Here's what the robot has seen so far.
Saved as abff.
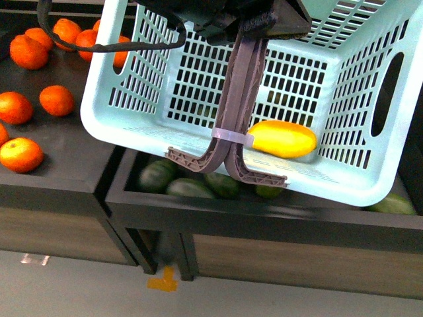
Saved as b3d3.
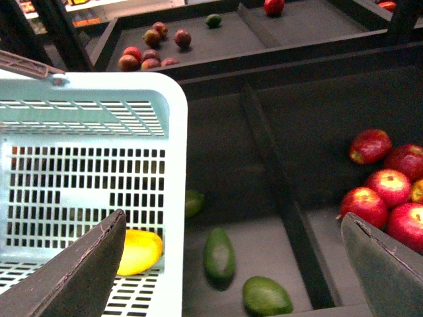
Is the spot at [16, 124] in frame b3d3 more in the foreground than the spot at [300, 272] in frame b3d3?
yes

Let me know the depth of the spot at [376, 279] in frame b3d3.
81 mm from the camera.

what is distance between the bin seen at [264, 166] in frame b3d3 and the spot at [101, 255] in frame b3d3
Close to 588 mm.

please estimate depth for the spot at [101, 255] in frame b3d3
Maybe 80 mm.

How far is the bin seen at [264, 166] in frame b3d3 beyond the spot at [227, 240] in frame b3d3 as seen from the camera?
The bin seen at [264, 166] in frame b3d3 is 146 mm farther back.

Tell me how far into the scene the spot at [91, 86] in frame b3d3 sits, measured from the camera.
264 mm from the camera.

